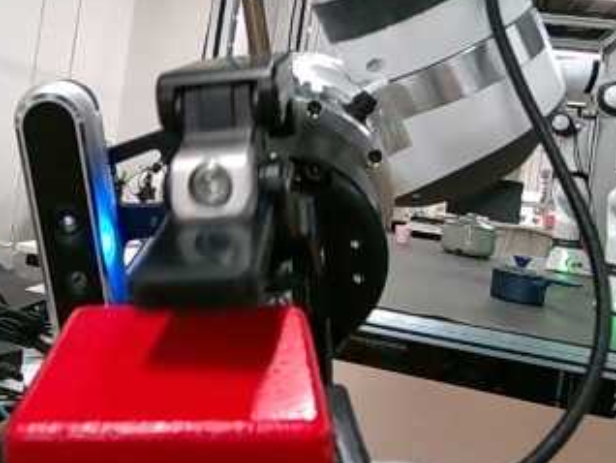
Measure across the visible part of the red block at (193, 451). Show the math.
True size ≈ 4.6 cm
Endpoints: (4, 451), (332, 451)
Size in the image = 332 − 4 = 328 px
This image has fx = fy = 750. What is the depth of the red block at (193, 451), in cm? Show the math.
Distance = focal length × true size ÷ size in the image = 750 × 4.6 ÷ 328 = 10.5 cm
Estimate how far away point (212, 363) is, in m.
0.12
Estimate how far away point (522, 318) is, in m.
2.02
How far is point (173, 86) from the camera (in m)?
0.15
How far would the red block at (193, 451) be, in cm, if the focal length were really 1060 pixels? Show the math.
Distance = focal length × true size ÷ size in the image = 1060 × 4.6 ÷ 328 = 14.9 cm
